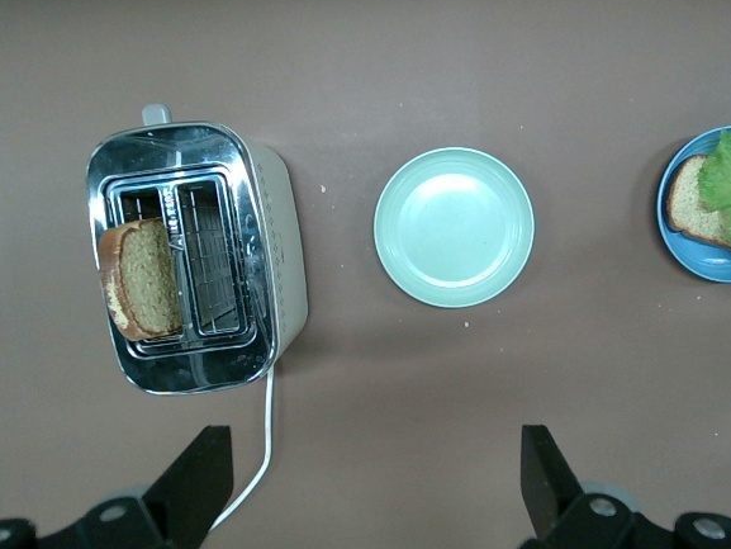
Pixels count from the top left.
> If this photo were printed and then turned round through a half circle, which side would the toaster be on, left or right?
right
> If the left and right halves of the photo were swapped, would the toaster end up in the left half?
no
